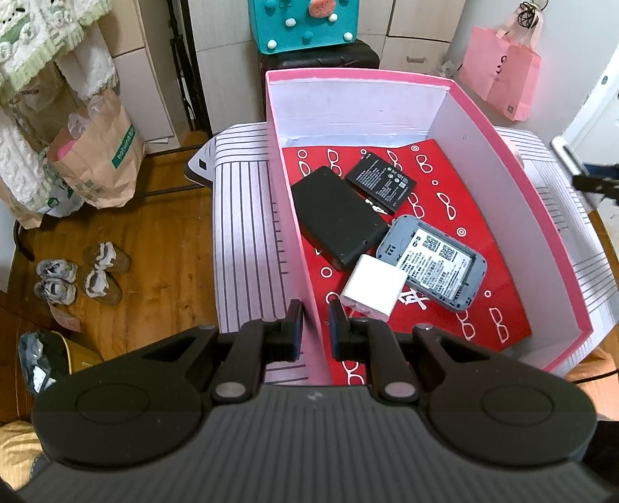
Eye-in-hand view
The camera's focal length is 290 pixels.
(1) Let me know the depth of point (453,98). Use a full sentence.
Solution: The z-distance from the camera to point (453,98) is 26.8 cm.
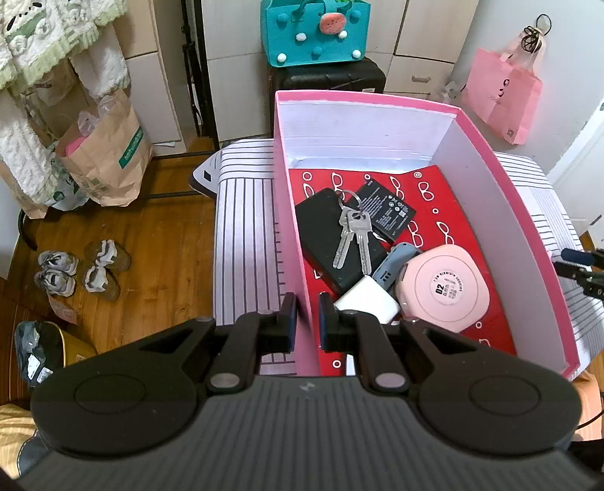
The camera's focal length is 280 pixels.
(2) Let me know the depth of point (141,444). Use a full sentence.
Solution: The z-distance from the camera to point (141,444) is 3.6 cm.
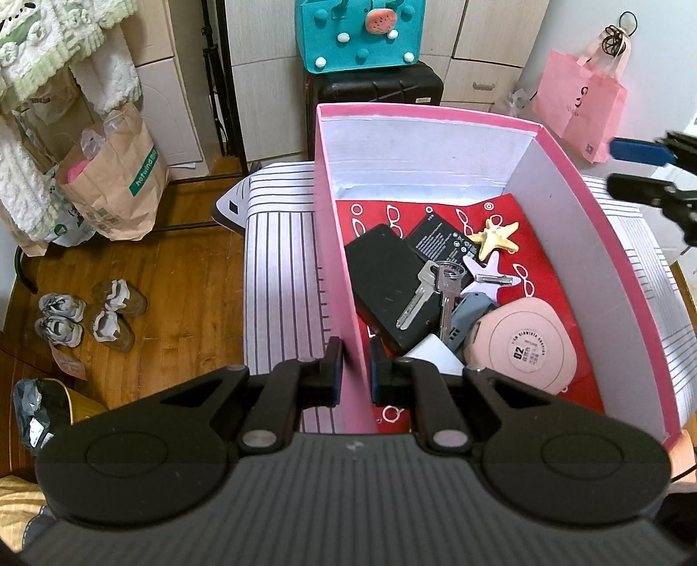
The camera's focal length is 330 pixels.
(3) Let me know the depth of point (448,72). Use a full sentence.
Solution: The z-distance from the camera to point (448,72) is 94.5 cm.
